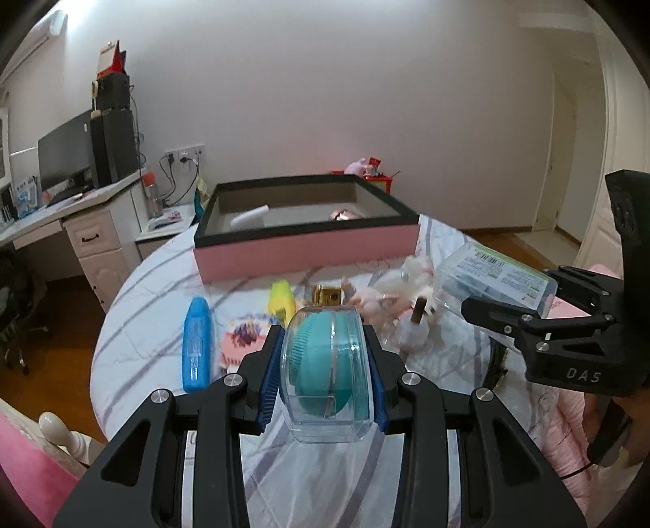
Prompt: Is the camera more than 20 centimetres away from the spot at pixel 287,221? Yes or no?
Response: yes

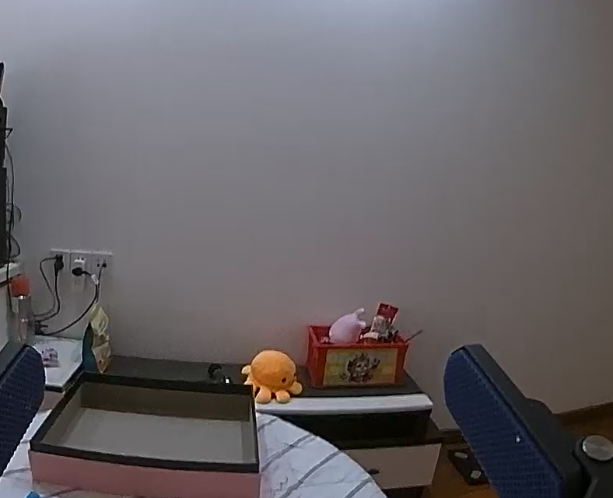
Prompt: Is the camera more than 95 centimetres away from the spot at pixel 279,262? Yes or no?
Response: yes

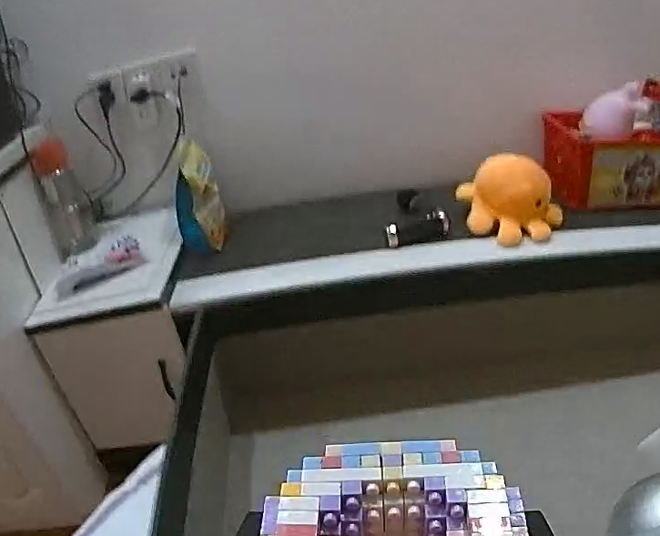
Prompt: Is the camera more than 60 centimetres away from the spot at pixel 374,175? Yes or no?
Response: yes

